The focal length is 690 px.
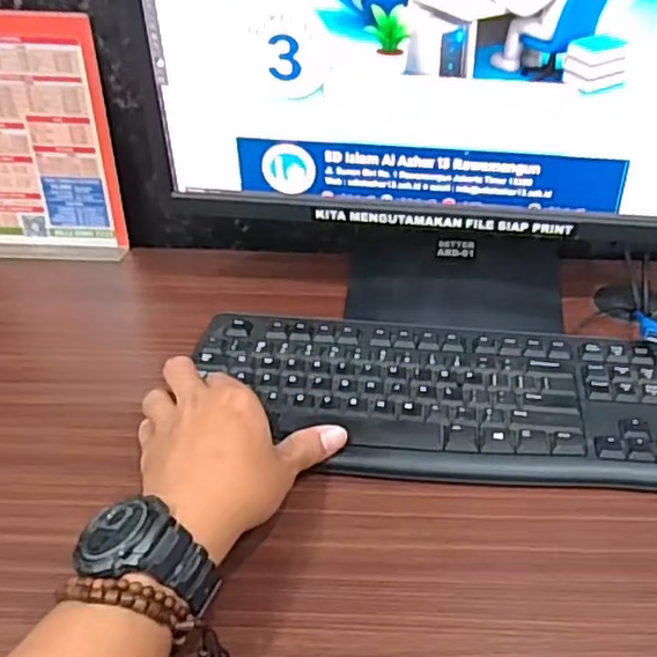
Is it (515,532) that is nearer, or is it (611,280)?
(515,532)

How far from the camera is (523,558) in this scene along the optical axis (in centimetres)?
39.0

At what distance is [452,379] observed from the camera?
49.8 cm

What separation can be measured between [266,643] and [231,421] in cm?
11.9

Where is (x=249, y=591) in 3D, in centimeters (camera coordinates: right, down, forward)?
(-4.3, 14.8, 39.1)

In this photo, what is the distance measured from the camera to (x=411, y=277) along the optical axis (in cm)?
63.2

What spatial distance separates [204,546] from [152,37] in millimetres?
383

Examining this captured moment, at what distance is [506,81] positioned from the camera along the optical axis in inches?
19.89

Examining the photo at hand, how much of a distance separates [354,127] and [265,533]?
31.1 centimetres

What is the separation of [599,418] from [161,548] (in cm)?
29.9

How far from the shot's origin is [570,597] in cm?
36.8

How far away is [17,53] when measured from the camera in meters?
0.650

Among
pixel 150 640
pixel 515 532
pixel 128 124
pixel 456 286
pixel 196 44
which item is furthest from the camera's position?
pixel 128 124

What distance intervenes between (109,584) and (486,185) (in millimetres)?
398

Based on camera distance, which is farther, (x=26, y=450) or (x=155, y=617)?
(x=26, y=450)

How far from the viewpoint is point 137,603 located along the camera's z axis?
0.982ft

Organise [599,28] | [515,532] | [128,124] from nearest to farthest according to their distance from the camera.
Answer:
[515,532] → [599,28] → [128,124]

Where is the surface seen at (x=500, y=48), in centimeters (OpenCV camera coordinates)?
(12.6, -20.2, 49.4)

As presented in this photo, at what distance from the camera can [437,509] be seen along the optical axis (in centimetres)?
42.2

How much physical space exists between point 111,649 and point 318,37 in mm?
414

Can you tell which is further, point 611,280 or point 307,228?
point 307,228

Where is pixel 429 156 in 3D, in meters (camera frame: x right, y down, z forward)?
(0.082, -0.136, 0.546)

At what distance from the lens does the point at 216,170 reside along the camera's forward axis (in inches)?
23.13
